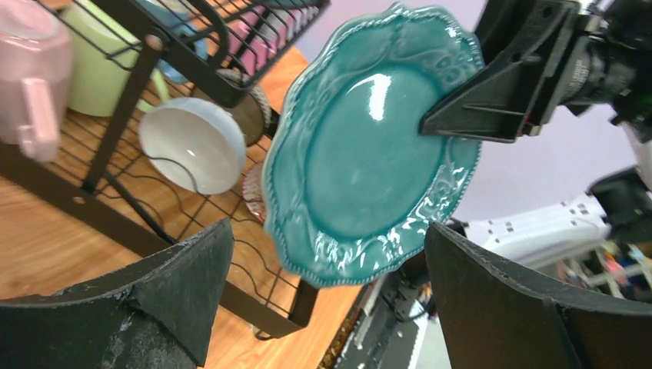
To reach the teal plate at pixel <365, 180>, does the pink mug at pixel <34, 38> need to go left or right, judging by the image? right
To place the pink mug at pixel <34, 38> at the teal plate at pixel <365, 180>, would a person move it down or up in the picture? down
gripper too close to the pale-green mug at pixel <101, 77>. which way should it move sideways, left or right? right
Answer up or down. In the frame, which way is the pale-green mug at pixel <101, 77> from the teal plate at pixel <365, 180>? up
